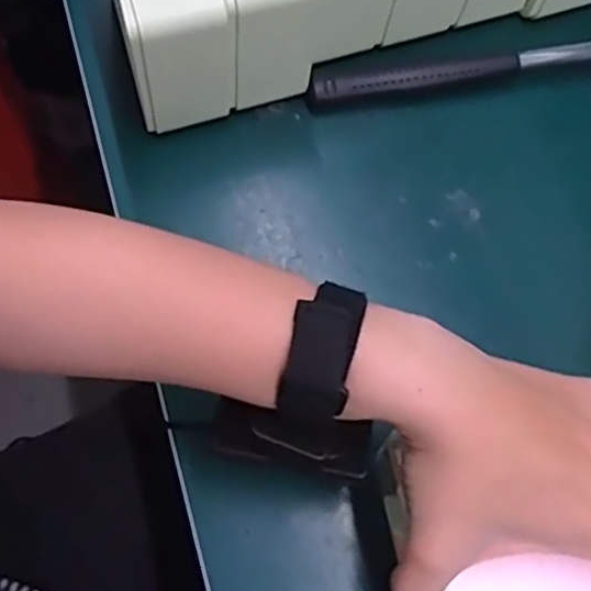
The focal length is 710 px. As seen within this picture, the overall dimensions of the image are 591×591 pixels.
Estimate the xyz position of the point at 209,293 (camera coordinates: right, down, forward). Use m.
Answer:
(-0.037, -0.001, 0.300)

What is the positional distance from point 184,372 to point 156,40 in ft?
0.604

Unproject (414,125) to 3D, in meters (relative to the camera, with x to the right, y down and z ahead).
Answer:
(0.075, -0.108, 0.453)

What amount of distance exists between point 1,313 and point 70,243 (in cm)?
3.9

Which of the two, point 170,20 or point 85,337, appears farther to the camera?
point 170,20

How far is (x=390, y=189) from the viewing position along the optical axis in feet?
1.449

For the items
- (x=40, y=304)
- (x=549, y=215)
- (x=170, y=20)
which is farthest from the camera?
(x=549, y=215)

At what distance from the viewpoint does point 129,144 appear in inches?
17.63

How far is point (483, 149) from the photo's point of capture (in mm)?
450

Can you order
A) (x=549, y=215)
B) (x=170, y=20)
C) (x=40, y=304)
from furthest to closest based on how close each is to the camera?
(x=549, y=215) → (x=170, y=20) → (x=40, y=304)

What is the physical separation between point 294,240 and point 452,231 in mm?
93

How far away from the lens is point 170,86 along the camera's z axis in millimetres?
410

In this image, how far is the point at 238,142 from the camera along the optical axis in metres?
0.457

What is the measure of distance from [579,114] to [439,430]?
270 millimetres

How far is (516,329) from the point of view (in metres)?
0.423

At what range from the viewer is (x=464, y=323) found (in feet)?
1.386

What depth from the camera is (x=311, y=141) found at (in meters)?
0.457

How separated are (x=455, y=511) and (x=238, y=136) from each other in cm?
26.6

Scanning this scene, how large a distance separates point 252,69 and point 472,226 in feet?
0.538

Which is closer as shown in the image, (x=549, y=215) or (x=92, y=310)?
(x=92, y=310)

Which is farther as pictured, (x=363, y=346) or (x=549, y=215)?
(x=549, y=215)

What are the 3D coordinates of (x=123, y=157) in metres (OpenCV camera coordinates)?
(-0.111, -0.089, 0.447)

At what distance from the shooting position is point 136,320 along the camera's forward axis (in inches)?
11.54
